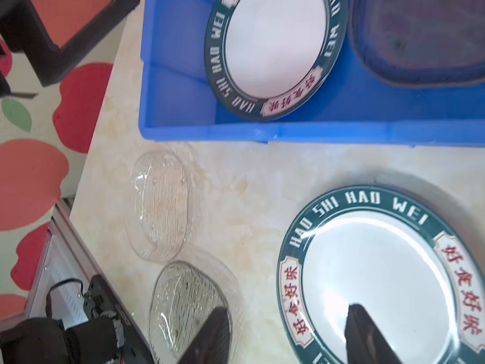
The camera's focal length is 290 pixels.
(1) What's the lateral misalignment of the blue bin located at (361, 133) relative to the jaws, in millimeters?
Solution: right by 47
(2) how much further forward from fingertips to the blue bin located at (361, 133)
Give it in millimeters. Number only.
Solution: 100
